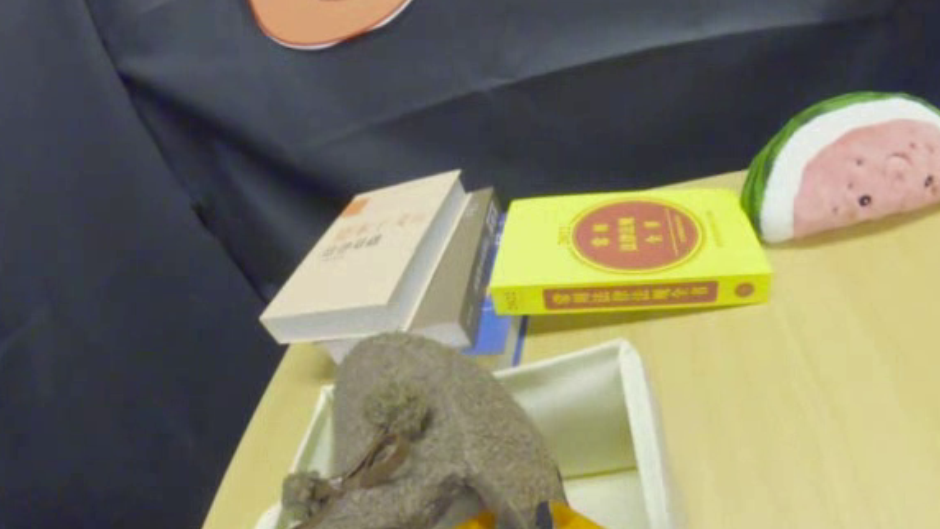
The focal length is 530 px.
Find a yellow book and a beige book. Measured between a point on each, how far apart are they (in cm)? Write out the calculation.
Yellow book: at (630, 250), depth ~ 51.1 cm
Beige book: at (375, 255), depth ~ 52.9 cm
Offset across the image ~ 25.8 cm
Depth offset = 52.9 - 51.1 = 1.8 cm
Straight-line distance = sqrt(offset across the image**2 + depth offset**2) = sqrt(25.8**2 + 1.8**2) = 25.9 cm
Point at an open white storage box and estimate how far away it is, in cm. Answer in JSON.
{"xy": [643, 444], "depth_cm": 21.8}
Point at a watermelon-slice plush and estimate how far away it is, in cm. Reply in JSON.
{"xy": [860, 165], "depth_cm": 47.3}
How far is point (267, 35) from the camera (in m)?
0.681
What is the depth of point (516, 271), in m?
0.502
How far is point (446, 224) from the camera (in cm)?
59.5
